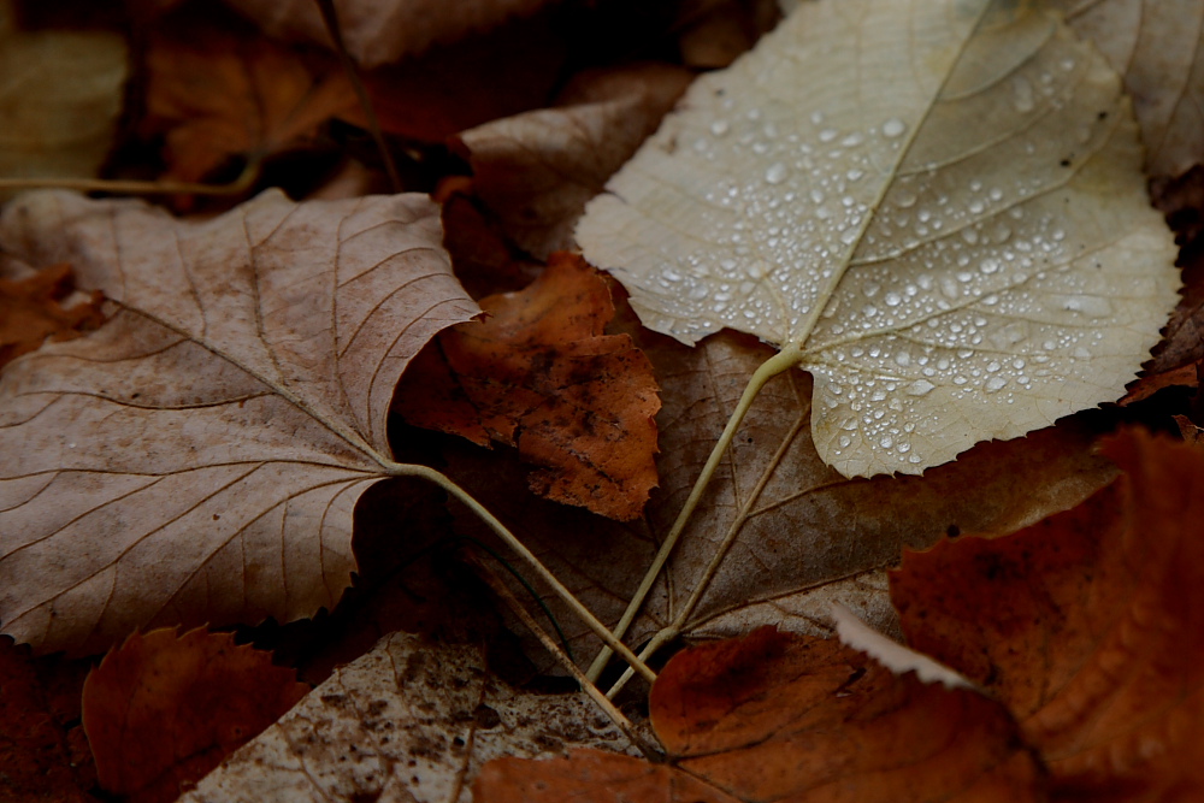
Q1. How long is the pale leaf petiole at (x=696, y=492), measured along its longest visible side (centimeters)? A rough figure will do.
A1. 5

Q2. How much is the width of the small orange leaf fragment at (x=548, y=390) (centimeters)? A rough figure will do.
A2. 3

Q3. Give the depth of the pale leaf petiole at (x=696, y=492) relative to the camera. (in centimeters) A rough figure will do.
A3. 14

Q4. Could you estimate how far the small orange leaf fragment at (x=548, y=390) is from the camera (centimeters)? A rough figure will do.
A4. 15

